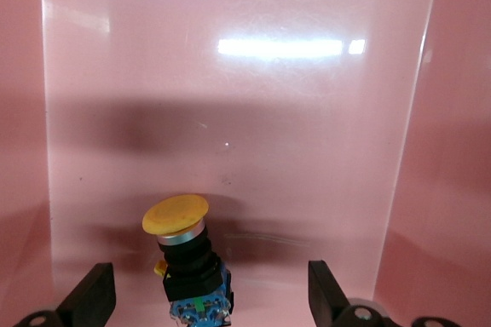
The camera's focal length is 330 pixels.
Question: Relative to the gripper, how far over to the left or right is the button at <187, 265>? Use inches.
Answer: For the button at <187, 265>: 0.6 in left.

Question: How big is the sideways gap from the hand to the pink bin at <2, 117>, and which way? Use inches.
Answer: Roughly 4.3 in left.

Question: How far does the hand need to go straight ahead to be even with the button at <187, 265>? Use inches.
Answer: Around 1.0 in to go.

Question: Measure how far the pink bin at <2, 117> sits above or below the gripper's centerline in the wrist view. Use inches.
Answer: You need 3.0 in up.

